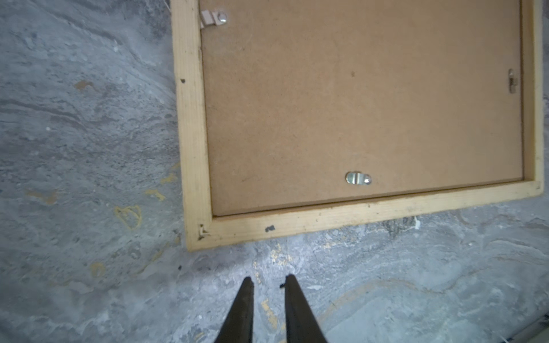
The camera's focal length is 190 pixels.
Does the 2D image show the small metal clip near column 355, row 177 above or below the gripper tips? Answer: above
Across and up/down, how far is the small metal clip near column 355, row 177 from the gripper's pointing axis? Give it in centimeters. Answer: right: 6.8 cm, up: 2.0 cm
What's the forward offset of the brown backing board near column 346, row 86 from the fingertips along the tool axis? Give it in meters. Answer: ~0.097 m
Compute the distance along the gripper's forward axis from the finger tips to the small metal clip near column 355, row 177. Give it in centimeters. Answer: ~7.0 cm
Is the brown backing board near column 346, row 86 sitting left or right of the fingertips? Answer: right
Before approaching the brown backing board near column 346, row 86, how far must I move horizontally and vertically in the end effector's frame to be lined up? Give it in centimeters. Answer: right: 6.1 cm, up: 8.0 cm
